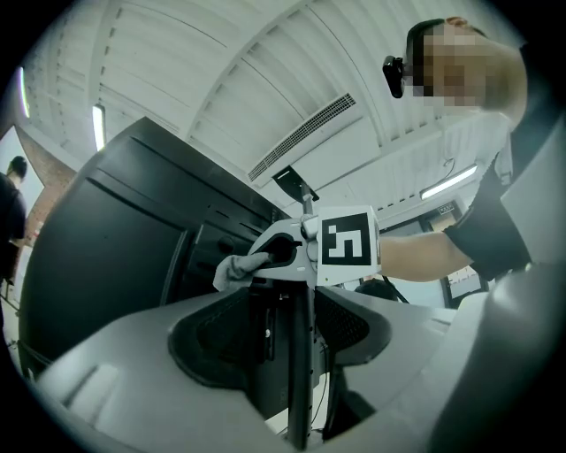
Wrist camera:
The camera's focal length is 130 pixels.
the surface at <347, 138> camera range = 110cm
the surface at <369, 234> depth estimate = 11cm
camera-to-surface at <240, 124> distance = 123cm
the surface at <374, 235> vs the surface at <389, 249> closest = the surface at <374, 235>
